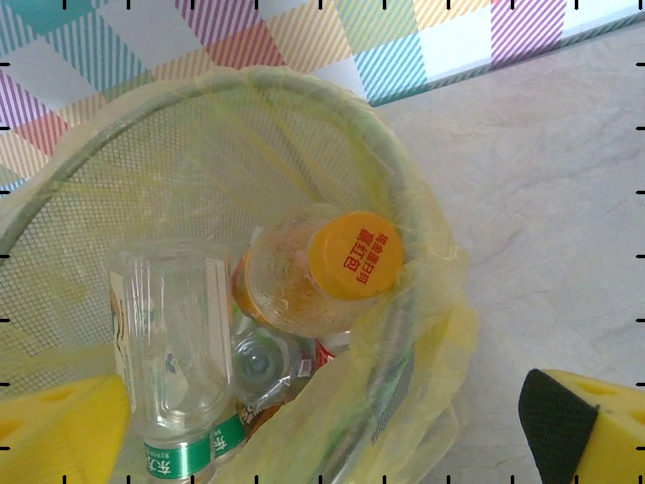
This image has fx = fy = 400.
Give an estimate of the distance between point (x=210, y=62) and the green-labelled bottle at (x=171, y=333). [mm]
433 mm
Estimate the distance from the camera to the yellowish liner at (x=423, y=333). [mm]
138 mm
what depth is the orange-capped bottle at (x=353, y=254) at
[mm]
138 mm
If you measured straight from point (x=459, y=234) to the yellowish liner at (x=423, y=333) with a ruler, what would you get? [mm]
327 mm
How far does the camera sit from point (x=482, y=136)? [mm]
487 mm
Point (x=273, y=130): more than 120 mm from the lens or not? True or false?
True
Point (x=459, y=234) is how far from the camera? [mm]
439 mm
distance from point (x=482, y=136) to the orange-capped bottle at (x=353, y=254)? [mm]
421 mm
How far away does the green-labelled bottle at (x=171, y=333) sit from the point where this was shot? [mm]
210 mm
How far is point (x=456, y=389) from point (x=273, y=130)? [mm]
189 mm
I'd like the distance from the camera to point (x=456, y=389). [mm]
140 mm
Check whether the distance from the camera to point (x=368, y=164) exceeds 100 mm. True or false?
True
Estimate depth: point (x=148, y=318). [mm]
206 mm
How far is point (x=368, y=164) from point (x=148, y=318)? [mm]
136 mm
